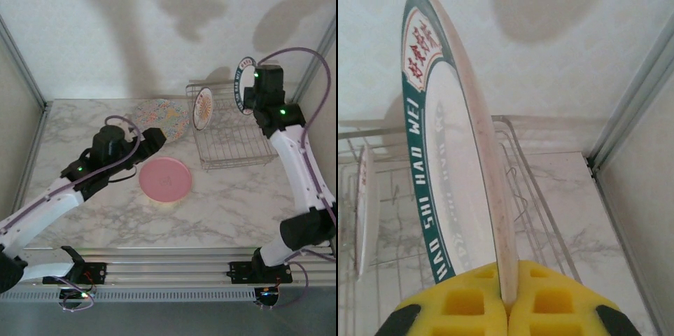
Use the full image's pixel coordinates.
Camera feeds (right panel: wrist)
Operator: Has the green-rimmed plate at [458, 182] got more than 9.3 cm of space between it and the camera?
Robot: yes
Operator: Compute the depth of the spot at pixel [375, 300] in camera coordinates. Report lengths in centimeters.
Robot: 39.7 cm
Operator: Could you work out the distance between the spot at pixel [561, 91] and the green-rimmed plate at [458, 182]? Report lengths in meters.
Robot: 0.356 m
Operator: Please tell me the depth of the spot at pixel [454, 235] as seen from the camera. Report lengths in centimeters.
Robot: 18.7 cm
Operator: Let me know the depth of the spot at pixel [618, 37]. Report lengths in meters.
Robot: 0.404 m
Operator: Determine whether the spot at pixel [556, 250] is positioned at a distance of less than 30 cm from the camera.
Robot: no
